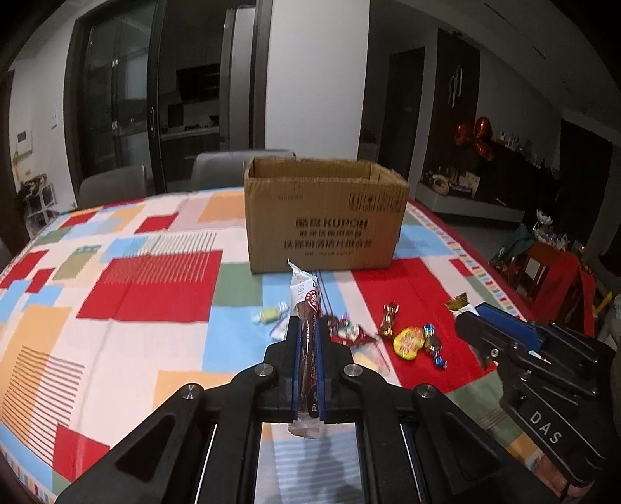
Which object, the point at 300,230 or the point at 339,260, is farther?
the point at 339,260

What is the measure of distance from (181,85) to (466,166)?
13.211 feet

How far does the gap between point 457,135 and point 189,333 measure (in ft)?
9.614

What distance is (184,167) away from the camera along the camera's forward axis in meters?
2.948

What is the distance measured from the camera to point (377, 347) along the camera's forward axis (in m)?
0.264

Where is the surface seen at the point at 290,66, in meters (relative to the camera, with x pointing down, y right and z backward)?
(-1.144, -0.100, -1.027)

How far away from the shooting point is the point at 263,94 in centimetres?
111.3

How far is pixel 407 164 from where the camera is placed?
8.581ft

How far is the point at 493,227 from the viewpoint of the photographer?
256.8 centimetres

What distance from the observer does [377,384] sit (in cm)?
7.0

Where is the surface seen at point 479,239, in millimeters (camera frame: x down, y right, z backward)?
(-280, 1955, -2195)

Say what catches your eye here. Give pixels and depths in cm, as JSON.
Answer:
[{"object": "open cardboard box", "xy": [324, 221], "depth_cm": 32.4}, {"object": "long dark fruit-leather stick", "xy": [306, 306], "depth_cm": 12.8}, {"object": "green wrapped candy", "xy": [270, 313], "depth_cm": 29.6}]

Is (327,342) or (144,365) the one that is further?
(144,365)

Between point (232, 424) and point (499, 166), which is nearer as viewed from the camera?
point (232, 424)

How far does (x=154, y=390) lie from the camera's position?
19.3 cm

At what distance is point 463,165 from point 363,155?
5.142 ft

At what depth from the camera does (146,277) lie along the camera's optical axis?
1.117 feet

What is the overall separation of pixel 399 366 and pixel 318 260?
0.194 m
